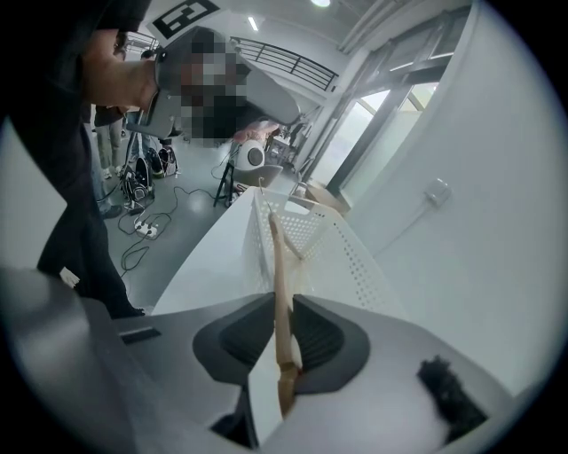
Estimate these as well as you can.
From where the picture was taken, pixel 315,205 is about 35.6 centimetres away.
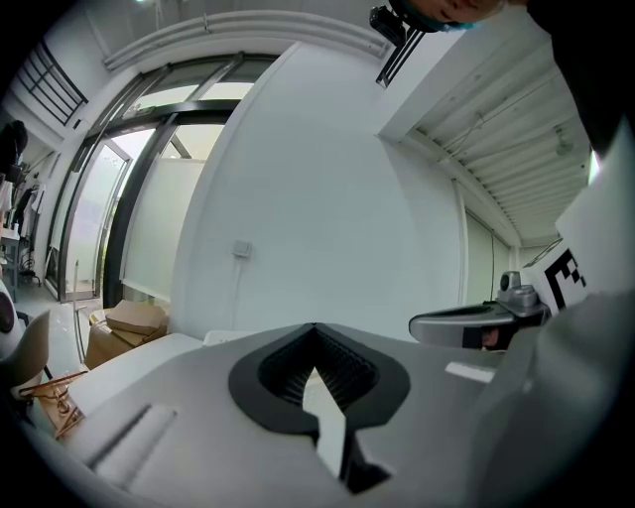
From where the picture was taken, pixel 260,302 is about 75.6 centimetres away.
